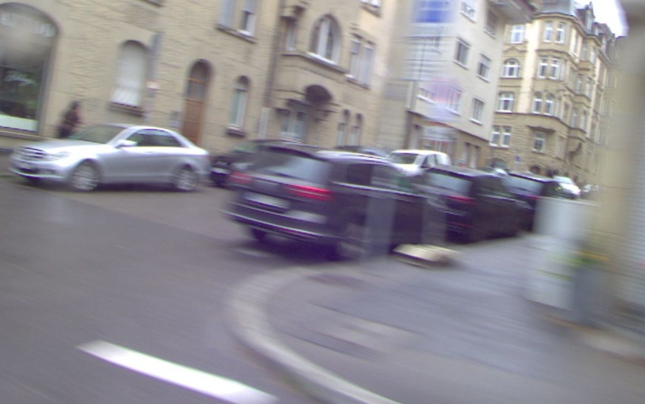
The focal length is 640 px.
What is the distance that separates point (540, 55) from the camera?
58.2 metres

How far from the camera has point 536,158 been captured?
2319 inches

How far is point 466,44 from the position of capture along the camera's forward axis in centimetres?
3924

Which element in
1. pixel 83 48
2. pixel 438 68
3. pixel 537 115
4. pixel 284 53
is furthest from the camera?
pixel 537 115

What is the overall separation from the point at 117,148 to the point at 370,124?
19.2m

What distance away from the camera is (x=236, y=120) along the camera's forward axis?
77.3ft

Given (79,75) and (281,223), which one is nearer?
(281,223)

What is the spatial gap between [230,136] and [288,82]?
3.36 m

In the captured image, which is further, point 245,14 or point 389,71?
point 389,71

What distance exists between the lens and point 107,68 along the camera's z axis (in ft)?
59.6

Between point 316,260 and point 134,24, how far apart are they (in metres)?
12.6

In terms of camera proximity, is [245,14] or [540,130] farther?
[540,130]

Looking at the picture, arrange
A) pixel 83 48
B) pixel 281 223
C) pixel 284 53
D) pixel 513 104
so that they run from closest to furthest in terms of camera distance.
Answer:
1. pixel 281 223
2. pixel 83 48
3. pixel 284 53
4. pixel 513 104

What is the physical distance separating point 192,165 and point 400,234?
665 centimetres

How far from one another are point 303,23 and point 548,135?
135 ft

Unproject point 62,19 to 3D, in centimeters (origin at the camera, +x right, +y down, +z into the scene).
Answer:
(-696, -470, 1677)

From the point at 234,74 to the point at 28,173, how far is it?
11.0 m

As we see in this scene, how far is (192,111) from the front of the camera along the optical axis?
21.6 meters

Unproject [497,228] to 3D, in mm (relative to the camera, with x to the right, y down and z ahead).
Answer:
(3804, 535, 13865)

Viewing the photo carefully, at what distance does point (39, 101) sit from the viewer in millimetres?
18317

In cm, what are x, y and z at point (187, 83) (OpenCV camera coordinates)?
(-447, -377, 2087)

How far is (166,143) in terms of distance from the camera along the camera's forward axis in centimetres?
1557

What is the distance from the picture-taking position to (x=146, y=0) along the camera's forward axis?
18.8 metres
